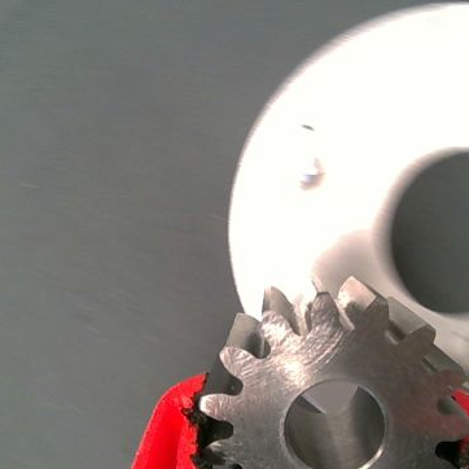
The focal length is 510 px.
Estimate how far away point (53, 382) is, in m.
0.158
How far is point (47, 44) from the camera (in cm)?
15.6
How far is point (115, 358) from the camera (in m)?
0.158
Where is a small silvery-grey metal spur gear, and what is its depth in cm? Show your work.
Pixel: (337, 468)
Edge pixels: (233, 430), (454, 401)
Size in pixels = √((454 − 233)² + (430 − 401)²) = 223 px
True size ≈ 3.5 cm
Distance from the camera = focal length × true size / size in pixels = 510 × 3.5 / 223 = 8.0 cm
